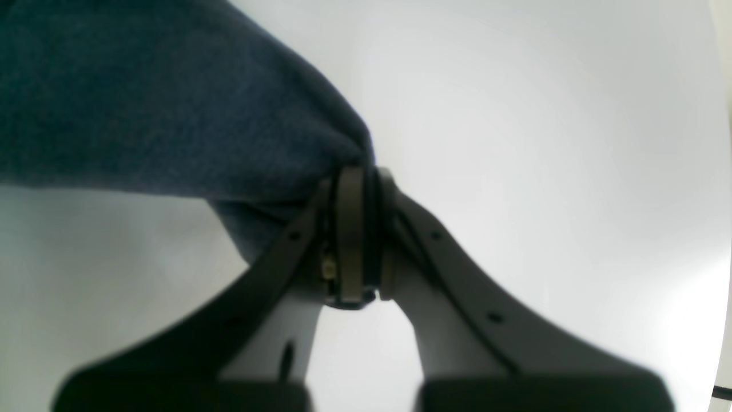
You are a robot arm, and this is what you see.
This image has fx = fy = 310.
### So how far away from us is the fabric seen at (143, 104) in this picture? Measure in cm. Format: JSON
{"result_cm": 12.8}

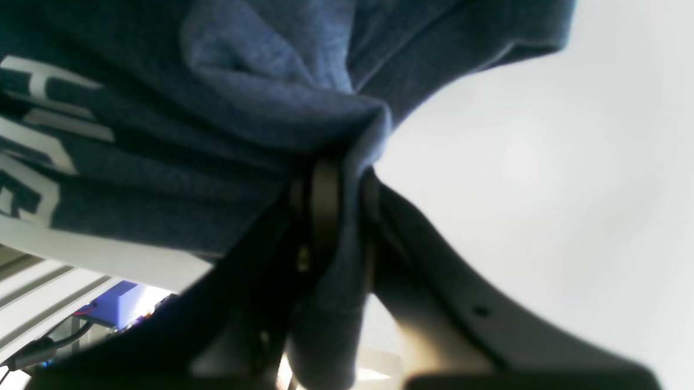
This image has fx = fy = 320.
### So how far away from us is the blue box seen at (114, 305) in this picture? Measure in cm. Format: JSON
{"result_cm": 31.0}

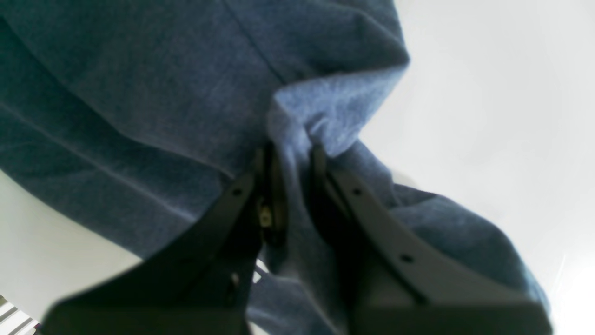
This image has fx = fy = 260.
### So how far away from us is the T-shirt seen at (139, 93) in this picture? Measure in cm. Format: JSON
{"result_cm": 13.5}

